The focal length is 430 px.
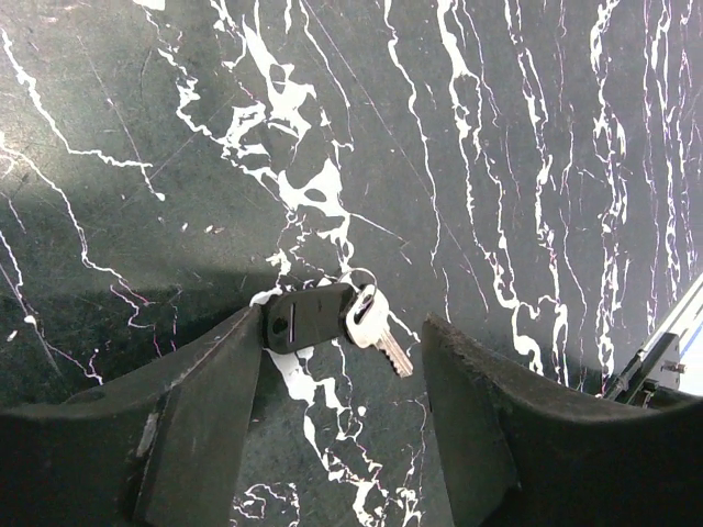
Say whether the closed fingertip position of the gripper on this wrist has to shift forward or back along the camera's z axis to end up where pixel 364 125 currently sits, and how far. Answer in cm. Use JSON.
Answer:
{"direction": "forward", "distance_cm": 2.4}

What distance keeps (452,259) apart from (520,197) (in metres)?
0.07

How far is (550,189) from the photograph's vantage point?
267 mm

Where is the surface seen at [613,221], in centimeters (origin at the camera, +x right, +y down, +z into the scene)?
(20.8, -3.5, 32.8)

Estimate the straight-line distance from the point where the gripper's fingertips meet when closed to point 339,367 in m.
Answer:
0.04

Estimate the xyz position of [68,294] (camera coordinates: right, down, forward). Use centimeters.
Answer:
(-7.6, 0.8, 11.7)

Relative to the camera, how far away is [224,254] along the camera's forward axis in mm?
143

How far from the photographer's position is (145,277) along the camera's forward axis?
0.13m

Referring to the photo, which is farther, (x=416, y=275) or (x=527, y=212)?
(x=527, y=212)

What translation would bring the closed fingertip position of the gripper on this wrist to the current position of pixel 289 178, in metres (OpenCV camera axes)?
(-0.018, -0.051, 0.006)

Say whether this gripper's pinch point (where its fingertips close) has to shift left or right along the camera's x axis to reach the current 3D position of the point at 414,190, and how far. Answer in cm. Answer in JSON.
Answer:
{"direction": "right", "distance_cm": 3.4}

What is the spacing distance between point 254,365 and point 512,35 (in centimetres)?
21.6

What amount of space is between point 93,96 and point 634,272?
407 millimetres

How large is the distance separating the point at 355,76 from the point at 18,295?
0.14 metres

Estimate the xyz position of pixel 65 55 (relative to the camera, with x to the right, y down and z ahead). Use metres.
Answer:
(-0.073, -0.055, 0.112)

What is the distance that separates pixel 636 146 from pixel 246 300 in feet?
1.15

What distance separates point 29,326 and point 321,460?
0.12m

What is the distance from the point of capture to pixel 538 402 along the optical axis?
0.07m

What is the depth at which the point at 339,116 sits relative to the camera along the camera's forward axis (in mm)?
166

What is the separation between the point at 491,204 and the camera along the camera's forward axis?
231 mm

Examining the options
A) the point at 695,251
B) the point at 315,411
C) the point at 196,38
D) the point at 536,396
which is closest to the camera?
the point at 536,396

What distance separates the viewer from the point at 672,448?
0.124 ft

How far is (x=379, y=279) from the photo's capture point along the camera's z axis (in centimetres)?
18.6

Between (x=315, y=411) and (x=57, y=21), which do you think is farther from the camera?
(x=315, y=411)

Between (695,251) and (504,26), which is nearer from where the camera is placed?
(504,26)

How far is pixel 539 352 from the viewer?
277mm

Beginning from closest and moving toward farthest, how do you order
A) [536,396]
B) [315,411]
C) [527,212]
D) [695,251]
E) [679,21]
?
[536,396] < [315,411] < [527,212] < [679,21] < [695,251]
